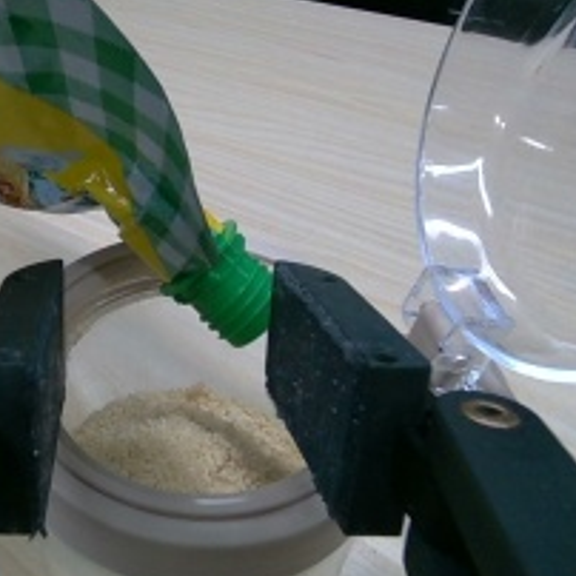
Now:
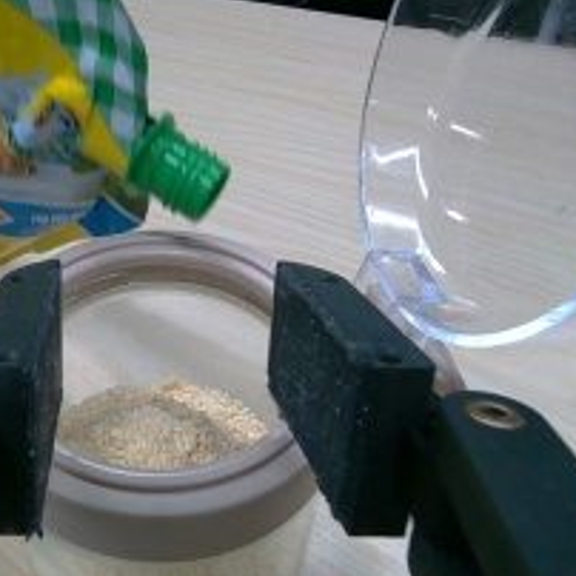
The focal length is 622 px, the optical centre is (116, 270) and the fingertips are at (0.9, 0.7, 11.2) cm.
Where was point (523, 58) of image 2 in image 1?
out of view
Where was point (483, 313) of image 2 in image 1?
[560, 343]
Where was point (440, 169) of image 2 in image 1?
[506, 183]
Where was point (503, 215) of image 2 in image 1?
out of view
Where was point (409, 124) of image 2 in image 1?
[472, 134]
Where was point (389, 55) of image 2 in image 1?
[454, 63]
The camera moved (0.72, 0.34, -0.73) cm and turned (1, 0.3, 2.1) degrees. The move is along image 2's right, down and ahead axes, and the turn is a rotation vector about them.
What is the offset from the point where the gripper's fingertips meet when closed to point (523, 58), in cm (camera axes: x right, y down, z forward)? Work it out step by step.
Match in image 1: out of view, so can't triangulate
Depth ≈ 11.4 cm
Right of the camera = (x − centre x) × depth ÷ focal length = (523 − 116) × 11.4 ÷ 622 = 7.5 cm
Down from the camera = (y − centre y) × depth ÷ focal length = (58 − 270) × 11.4 ÷ 622 = -3.9 cm
From the fingertips = (right, down, depth) − fingertips = (7.5, -3.9, 11.4) − (0.9, 0.7, 11.2) = (6.6, -4.6, 0.2) cm
Between the fingers? no
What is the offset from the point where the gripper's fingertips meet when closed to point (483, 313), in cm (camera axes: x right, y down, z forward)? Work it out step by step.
Match in image 1: (560, 343)
Lens distortion: small
Without the rotation = (560, 343) rotated by (-1, -0.3, -2.1) degrees = (559, 337)
Shift in x = 559 − 483 = 76 px
Pixels from centre = 559 − 116 = 443 px
Depth = (focal length × move right − pixels from centre × move ahead) ÷ shift = (622 × 0.72 − 443 × (-0.73)) ÷ 76 = (447.84 − (-323.39)) ÷ 76 = 771.23 ÷ 76 = 10.1 cm
Right of the camera = (x − centre x) × depth ÷ focal length = (483 − 116) × 10.1 ÷ 622 = 6.0 cm
Down from the camera = (y − centre y) × depth ÷ focal length = (313 − 270) × 10.1 ÷ 622 = 0.7 cm
From the fingertips = (right, down, depth) − fingertips = (6.0, 0.7, 10.1) − (0.9, 0.7, 11.2) = (5.1, 0.0, -1.1) cm
Between the fingers? no
